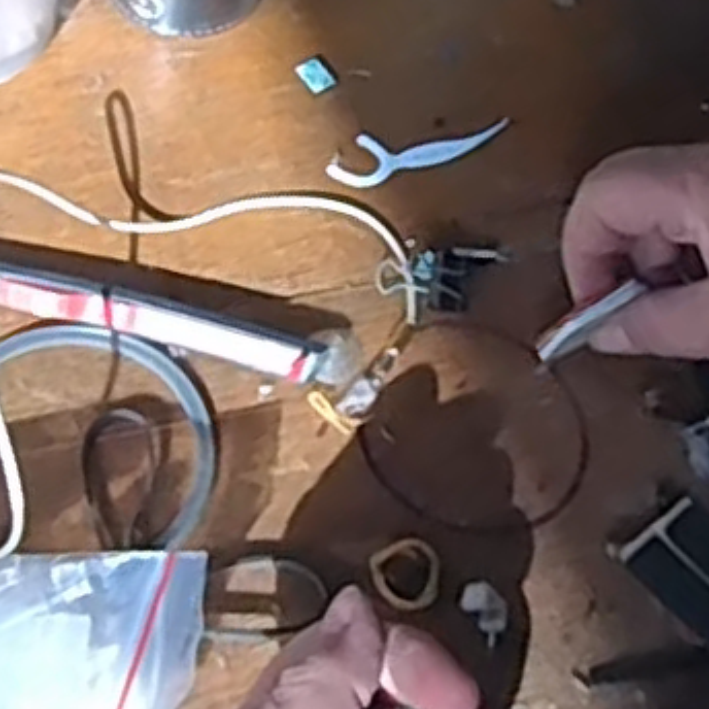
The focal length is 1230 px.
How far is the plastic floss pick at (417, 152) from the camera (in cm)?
45.5
